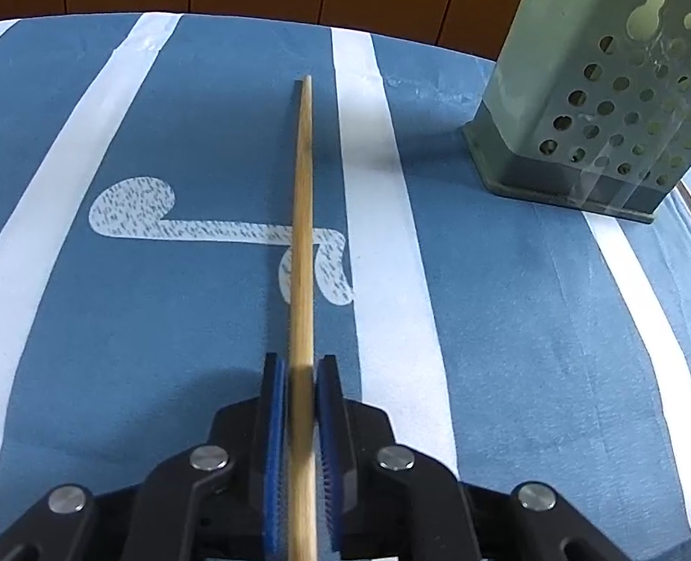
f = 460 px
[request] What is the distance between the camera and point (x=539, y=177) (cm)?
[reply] 20.7 centimeters
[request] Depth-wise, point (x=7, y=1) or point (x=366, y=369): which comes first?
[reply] Point (x=366, y=369)
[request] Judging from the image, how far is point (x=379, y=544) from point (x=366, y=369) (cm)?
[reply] 7.7 centimeters
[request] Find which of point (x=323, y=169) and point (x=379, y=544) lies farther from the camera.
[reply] Point (x=323, y=169)
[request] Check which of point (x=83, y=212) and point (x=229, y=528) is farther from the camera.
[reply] Point (x=83, y=212)
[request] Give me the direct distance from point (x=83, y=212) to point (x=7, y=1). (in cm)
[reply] 140.0 centimeters
